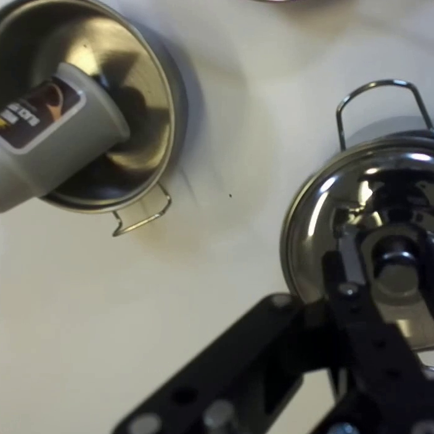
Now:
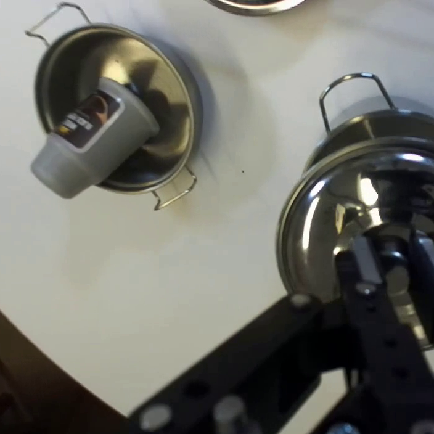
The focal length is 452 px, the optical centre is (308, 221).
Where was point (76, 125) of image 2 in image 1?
[17, 118]
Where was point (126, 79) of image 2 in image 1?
[94, 70]
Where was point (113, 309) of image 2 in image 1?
[53, 350]
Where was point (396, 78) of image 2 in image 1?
[432, 98]
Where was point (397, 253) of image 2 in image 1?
moved
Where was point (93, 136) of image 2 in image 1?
[38, 134]
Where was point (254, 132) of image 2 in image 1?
[250, 149]
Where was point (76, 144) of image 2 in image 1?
[13, 143]
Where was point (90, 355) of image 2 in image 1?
[20, 404]
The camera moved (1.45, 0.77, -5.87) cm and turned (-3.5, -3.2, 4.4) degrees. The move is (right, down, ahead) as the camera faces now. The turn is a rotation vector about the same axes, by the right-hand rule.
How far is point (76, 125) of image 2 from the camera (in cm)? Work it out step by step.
In image 1: (17, 118)
Lens distortion: small
Corrected for the turn = (17, 118) rotated by (3.5, 3.2, -4.4) degrees = (40, 114)
Parallax in x = 40 − 76 = -36 px
Pixels from centre = 40 − 308 = -268 px
Depth = (focal length × move right − pixels from centre × move ahead) ÷ parallax = (452 × 1.45 − (-268) × (-5.87)) ÷ (-36) = (655.4 − 1573.16) ÷ (-36) = -917.76 ÷ (-36) = 25.5 cm
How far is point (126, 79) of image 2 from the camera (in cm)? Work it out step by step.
In image 1: (94, 70)
Lens distortion: small
Corrected for the turn = (94, 70) rotated by (3.5, 3.2, -4.4) degrees = (108, 59)
Parallax in y = 59 − 79 = -20 px
Pixels from centre = 59 − 221 = -162 px
Depth = (focal length × move down − pixels from centre × move ahead) ÷ parallax = (452 × 0.77 − (-162) × (-5.87)) ÷ (-20) = (348.04 − 950.94) ÷ (-20) = -602.9 ÷ (-20) = 30.1 cm
